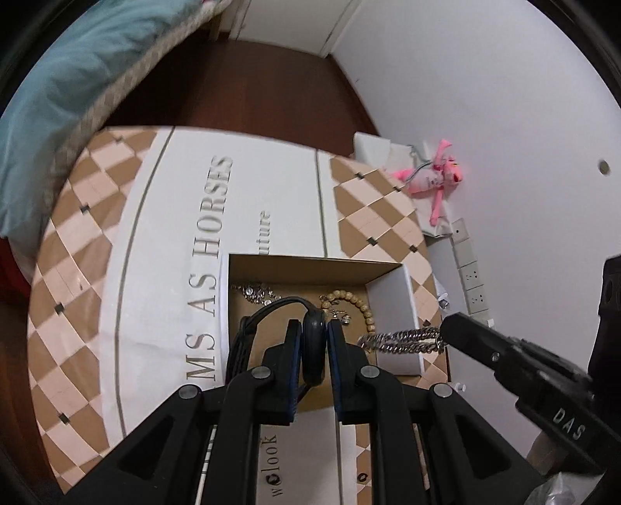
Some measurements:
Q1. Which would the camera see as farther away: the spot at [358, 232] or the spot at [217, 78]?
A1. the spot at [217, 78]

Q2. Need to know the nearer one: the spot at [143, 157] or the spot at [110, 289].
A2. the spot at [110, 289]

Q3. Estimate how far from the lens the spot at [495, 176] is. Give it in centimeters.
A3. 59.9 centimetres

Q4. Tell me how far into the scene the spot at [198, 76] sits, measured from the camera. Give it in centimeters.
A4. 94.2 centimetres

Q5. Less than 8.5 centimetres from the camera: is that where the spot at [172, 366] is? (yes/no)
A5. no

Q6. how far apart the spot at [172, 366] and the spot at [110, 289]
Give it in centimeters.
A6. 10.0 centimetres

